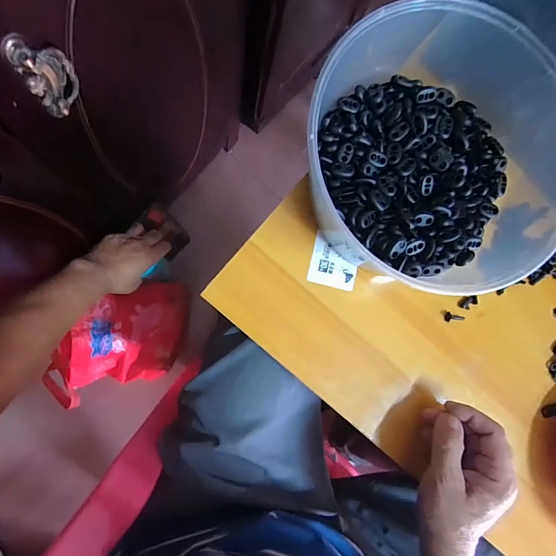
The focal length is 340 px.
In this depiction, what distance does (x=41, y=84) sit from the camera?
11.60 inches

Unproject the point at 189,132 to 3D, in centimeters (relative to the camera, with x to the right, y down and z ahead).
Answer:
(-15.5, -25.1, 60.5)

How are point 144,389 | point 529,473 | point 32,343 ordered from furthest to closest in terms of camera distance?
point 144,389
point 529,473
point 32,343

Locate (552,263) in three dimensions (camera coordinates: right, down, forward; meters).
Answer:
(0.302, -0.015, 0.394)

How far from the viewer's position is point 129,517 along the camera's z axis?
0.301 m

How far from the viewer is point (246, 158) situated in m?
0.844

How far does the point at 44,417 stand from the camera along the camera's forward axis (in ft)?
2.381

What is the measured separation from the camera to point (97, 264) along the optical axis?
0.463 m

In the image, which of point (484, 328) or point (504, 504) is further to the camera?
point (484, 328)

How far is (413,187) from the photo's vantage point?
34.6 cm

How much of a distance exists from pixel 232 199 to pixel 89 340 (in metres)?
0.473

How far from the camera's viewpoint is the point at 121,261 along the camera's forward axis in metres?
0.492

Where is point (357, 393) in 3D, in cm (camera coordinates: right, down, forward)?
(8.2, 12.0, 34.9)

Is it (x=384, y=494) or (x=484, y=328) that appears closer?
(x=484, y=328)

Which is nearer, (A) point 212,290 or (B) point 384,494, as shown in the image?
(A) point 212,290

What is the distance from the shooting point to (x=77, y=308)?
1.307ft

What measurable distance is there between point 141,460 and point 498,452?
346 millimetres

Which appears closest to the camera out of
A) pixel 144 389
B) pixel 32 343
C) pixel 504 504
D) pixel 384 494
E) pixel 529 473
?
pixel 504 504

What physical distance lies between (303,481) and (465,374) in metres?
0.227

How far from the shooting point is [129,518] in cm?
30.0

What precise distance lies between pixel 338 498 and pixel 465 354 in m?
0.272

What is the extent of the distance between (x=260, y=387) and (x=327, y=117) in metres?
0.272

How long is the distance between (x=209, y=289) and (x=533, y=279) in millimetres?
352
